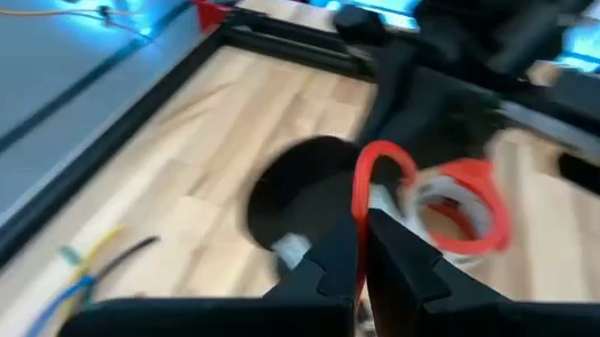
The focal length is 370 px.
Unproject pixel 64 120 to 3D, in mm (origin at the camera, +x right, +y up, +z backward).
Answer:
(-983, 200, -1603)

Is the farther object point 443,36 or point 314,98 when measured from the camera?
point 314,98

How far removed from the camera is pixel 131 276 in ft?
1.068

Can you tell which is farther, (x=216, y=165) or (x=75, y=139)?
(x=75, y=139)

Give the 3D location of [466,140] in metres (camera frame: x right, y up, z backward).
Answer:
(0.084, 0.014, -0.182)

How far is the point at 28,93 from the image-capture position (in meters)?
1.708

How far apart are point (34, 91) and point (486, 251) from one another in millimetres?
2003

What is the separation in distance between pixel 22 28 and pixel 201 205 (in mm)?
2319

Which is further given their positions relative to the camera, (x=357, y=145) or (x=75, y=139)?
(x=75, y=139)

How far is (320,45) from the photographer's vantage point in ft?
1.809

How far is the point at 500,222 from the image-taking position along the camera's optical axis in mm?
306

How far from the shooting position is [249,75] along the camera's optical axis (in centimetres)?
52.0

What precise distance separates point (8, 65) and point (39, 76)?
184 millimetres

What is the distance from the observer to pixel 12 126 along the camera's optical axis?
1570mm

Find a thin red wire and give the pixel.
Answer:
(363,187)

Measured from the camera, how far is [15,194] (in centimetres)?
134.9

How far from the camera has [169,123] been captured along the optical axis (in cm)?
45.1

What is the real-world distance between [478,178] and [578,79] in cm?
22.3
